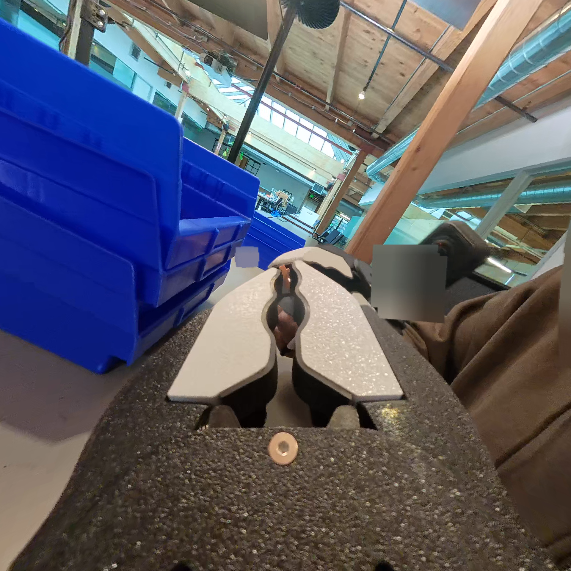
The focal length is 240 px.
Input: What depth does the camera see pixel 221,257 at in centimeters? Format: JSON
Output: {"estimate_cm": 26}
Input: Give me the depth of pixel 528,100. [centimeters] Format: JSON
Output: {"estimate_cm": 283}
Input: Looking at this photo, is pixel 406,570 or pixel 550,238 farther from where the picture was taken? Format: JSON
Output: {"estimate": "pixel 550,238"}
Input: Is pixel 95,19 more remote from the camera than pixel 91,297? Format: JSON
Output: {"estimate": true}
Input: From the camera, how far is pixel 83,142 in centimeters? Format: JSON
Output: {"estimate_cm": 12}
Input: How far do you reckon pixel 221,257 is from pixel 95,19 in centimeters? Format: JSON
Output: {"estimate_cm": 61}
